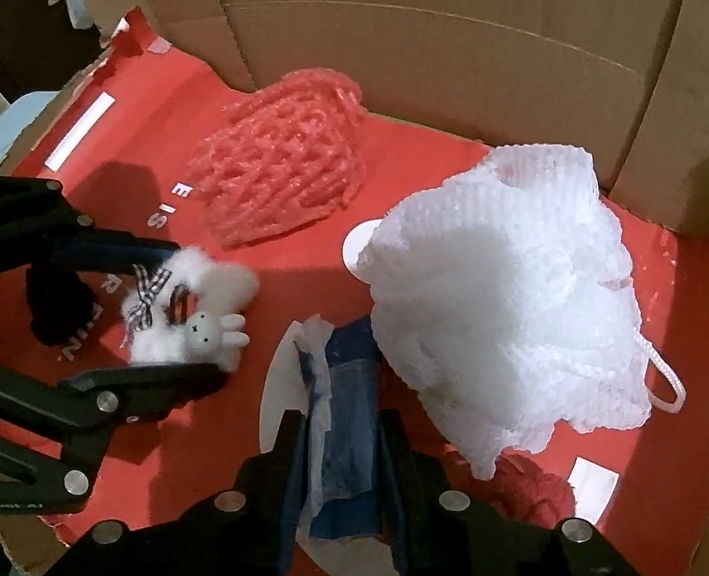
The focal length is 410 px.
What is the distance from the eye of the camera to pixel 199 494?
12.8cm

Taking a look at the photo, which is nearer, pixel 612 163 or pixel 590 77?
pixel 590 77

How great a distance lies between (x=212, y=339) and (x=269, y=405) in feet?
0.104

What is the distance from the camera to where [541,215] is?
0.281 feet

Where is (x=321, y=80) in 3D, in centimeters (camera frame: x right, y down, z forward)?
(-1.1, -7.7, 13.7)

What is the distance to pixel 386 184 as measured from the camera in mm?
181

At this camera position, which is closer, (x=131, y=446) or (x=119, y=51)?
(x=131, y=446)

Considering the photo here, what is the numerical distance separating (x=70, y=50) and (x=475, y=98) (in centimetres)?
133.9

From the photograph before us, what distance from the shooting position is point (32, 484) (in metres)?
0.070

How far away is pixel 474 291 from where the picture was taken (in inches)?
3.54

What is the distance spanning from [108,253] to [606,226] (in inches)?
6.76

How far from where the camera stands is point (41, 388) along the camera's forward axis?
0.087 m

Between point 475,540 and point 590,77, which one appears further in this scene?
point 590,77

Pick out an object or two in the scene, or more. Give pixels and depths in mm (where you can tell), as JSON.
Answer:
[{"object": "black pom-pom", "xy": [56, 301], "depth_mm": 152}, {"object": "white mesh pouf", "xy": [506, 321]}, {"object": "dark red yarn ball", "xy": [531, 492], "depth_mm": 96}]

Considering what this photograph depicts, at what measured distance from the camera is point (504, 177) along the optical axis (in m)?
0.102

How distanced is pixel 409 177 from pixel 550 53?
8.6 centimetres

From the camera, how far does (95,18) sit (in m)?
0.168

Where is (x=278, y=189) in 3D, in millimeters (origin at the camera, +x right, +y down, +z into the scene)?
(-28, -38, 149)
